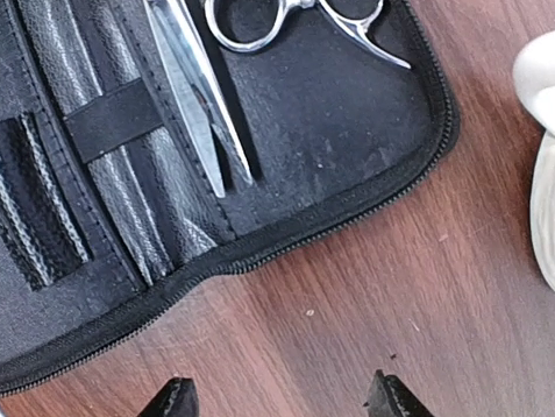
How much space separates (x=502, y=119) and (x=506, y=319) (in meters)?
0.082

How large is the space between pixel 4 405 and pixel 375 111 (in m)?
0.216

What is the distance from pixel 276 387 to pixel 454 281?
7.9 centimetres

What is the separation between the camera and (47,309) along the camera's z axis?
111 millimetres

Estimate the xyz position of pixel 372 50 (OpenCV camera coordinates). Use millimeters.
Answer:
(29, -47, 109)

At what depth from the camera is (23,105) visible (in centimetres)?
10.7

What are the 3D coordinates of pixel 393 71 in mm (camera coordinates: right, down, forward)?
(36, -42, 114)

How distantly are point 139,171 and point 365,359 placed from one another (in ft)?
0.351

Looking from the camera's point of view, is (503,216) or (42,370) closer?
(42,370)

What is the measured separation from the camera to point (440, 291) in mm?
138

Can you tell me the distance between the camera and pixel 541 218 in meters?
0.120

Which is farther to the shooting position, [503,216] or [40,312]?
[503,216]

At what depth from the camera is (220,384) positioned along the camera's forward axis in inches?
5.67

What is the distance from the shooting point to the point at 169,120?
4.56 inches

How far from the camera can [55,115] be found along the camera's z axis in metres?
0.110

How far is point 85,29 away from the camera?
10.9 centimetres

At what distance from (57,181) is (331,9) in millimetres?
99

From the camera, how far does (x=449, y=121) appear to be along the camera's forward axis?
107 mm

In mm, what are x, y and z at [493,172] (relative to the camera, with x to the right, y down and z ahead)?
(79, -12, 129)

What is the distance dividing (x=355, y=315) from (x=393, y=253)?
0.087ft

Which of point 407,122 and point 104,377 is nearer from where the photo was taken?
point 407,122
